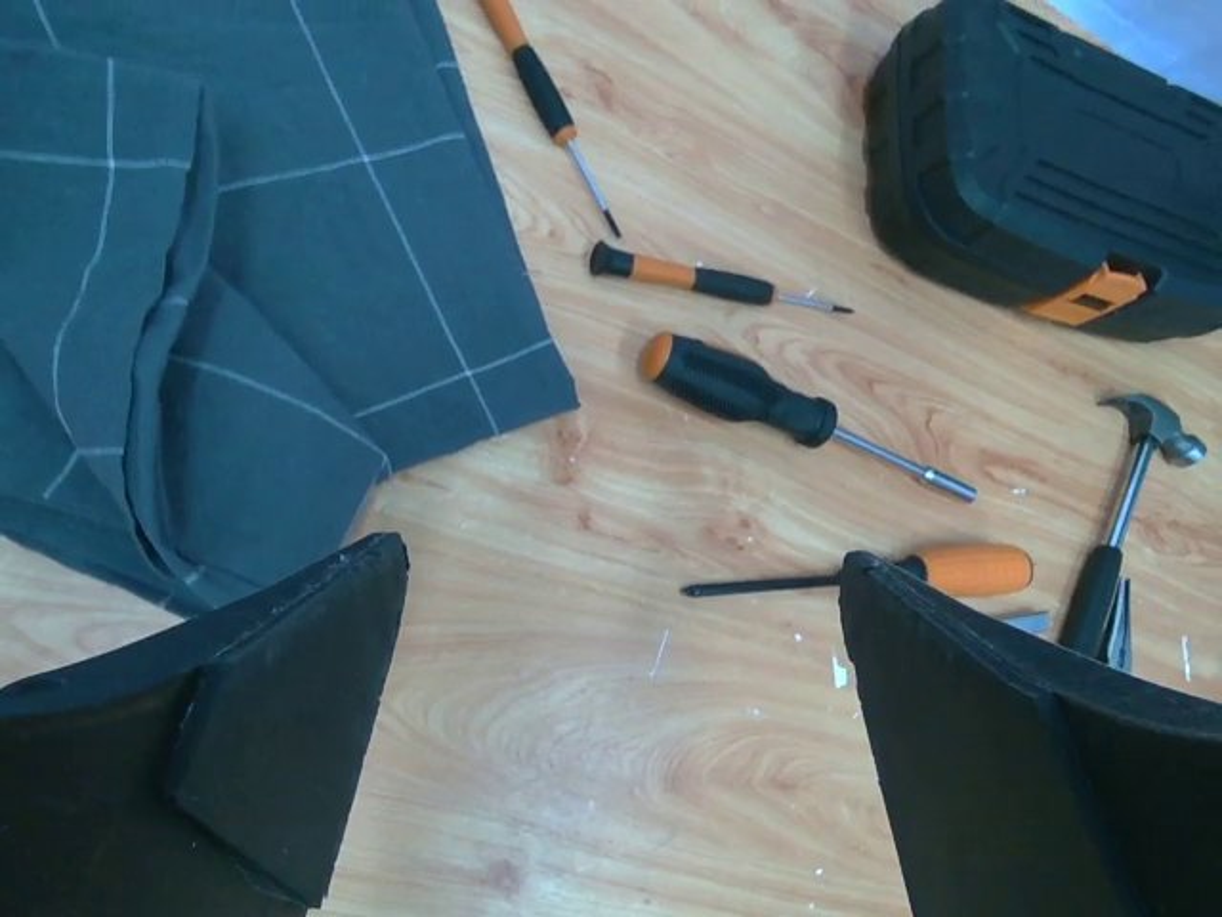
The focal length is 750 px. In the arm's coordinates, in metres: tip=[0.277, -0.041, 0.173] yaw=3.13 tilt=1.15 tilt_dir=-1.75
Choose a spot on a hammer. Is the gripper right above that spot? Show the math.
Hammer: pixel (1156, 430)
Spot straight below the gripper: (473, 602)
Error right in the picture ≈ 0.398 m
Error up in the picture ≈ 0.120 m
Picture right, in the arm's axes = (cos(yaw), sin(yaw)) = (cos(3.13), sin(3.13)) = (-1.000, 0.012)
Picture up, in the arm's axes = (-sin(yaw), cos(yaw)) = (-0.012, -1.000)
Move = error right × picture right + error up × picture up = 0.398 × (-1.000, 0.012) + 0.120 × (-0.012, -1.000) = (-0.399, -0.115) m
New position = tip + move = (0.277, -0.041) + (-0.399, -0.115) = (-0.122, -0.156) m
Distance to move = √((-0.399)² + (-0.115)²) = 0.415 m
Lined up (within 0.02 m)? 0.415 ≥ 0.02, so no
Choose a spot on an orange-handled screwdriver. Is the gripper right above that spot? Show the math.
Orange-handled screwdriver: pixel (537, 81)
Spot straight below the gripper: (473, 602)
Error right in the picture ≈ 0.006 m
Error up in the picture ≈ 0.232 m
Picture right, in the arm's axes = (cos(yaw), sin(yaw)) = (cos(3.13), sin(3.13)) = (-1.000, 0.012)
Picture up, in the arm's axes = (-sin(yaw), cos(yaw)) = (-0.012, -1.000)
Move = error right × picture right + error up × picture up = 0.006 × (-1.000, 0.012) + 0.232 × (-0.012, -1.000) = (-0.009, -0.232) m
New position = tip + move = (0.277, -0.041) + (-0.009, -0.232) = (0.268, -0.273) m
Distance to move = √((-0.009)² + (-0.232)²) = 0.232 m
Lined up (within 0.02 m)? 0.232 ≥ 0.02, so no
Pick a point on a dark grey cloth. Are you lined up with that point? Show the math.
Dark grey cloth: pixel (270, 300)
Spot straight below the gripper: (473, 602)
Error right in the picture ≈ -0.088 m
Error up in the picture ≈ 0.106 m
Picture right, in the arm's axes = (cos(yaw), sin(yaw)) = (cos(3.13), sin(3.13)) = (-1.000, 0.012)
Picture up, in the arm's axes = (-sin(yaw), cos(yaw)) = (-0.012, -1.000)
Move = error right × picture right + error up × picture up = -0.088 × (-1.000, 0.012) + 0.106 × (-0.012, -1.000) = (0.087, -0.107) m
New position = tip + move = (0.277, -0.041) + (0.087, -0.107) = (0.364, -0.148) m
Distance to move = √(0.087² + (-0.107)²) = 0.138 m
Lined up (within 0.02 m)? 0.138 ≥ 0.02, so no
